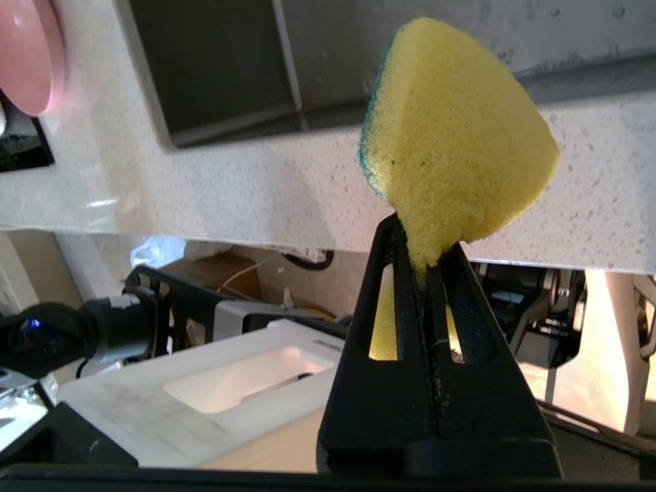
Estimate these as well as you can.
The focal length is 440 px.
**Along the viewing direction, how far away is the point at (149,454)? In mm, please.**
I'd estimate 252mm.

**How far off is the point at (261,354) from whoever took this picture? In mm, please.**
Roughly 415mm.

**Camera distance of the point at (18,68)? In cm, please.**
It's about 62.1cm away.

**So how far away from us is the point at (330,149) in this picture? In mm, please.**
Maybe 354mm.

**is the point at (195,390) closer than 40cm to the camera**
Yes.

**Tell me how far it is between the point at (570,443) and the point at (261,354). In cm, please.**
Around 26.8cm, point to point.

